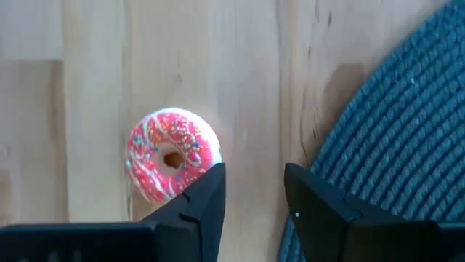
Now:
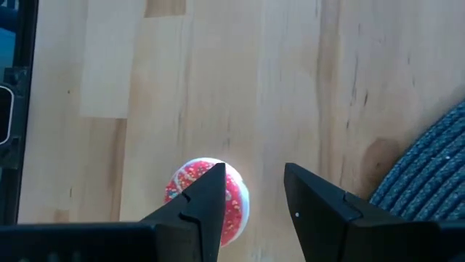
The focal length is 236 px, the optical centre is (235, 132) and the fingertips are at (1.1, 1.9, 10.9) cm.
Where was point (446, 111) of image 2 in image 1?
[414, 29]
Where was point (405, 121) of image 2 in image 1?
[370, 43]
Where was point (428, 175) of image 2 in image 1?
[391, 100]
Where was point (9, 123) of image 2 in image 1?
out of view
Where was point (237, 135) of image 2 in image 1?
[190, 70]
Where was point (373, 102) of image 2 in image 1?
[337, 24]
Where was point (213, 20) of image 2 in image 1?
out of view
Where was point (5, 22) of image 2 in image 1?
out of view
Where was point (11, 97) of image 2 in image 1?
out of view
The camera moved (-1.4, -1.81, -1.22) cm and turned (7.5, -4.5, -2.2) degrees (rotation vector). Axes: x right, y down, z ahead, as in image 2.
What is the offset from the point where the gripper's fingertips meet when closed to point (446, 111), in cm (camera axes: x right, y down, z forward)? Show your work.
In image 1: (414, 29)
Lens distortion: small
With the camera's turn undone = (414, 29) rotated by (-7.5, 4.5, 2.2) degrees = (439, 66)
Shift in y = 66 - 111 = -45 px
Pixels from centre = 66 - 132 = -66 px
Depth = (focal length * move down - pixels from centre * move ahead) / shift = (236 * (-1.81) - (-66) * (-1.22)) / (-45) = (-427.16 - 80.52) / (-45) = -507.68 / (-45) = 11.3 cm
Right of the camera = (x - centre x) * depth / focal length = (446 - 235) * 11.3 / 236 = 10.1 cm
Down from the camera = (y - centre y) * depth / focal length = (111 - 132) * 11.3 / 236 = -1.0 cm
Offset = (right, down, depth) - fingertips = (10.1, -1.0, 11.3) - (1.1, 1.9, 10.9) = (9.0, -2.9, 0.4) cm
Between the fingers? no
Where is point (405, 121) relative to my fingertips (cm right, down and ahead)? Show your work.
In image 1: (370, 43)
Lens distortion: small
With the camera's turn undone = (370, 43) rotated by (-7.5, 4.5, 2.2) degrees = (393, 79)
Shift in y = 79 - 121 = -42 px
Pixels from centre = 79 - 132 = -53 px
Depth = (focal length * move down - pixels from centre * move ahead) / shift = (236 * (-1.81) - (-53) * (-1.22)) / (-42) = (-427.16 - 64.66) / (-42) = -491.82 / (-42) = 11.7 cm
Right of the camera = (x - centre x) * depth / focal length = (405 - 235) * 11.7 / 236 = 8.4 cm
Down from the camera = (y - centre y) * depth / focal length = (121 - 132) * 11.7 / 236 = -0.5 cm
Offset = (right, down, depth) - fingertips = (8.4, -0.5, 11.7) - (1.1, 1.9, 10.9) = (7.3, -2.4, 0.8) cm
Between the fingers? no
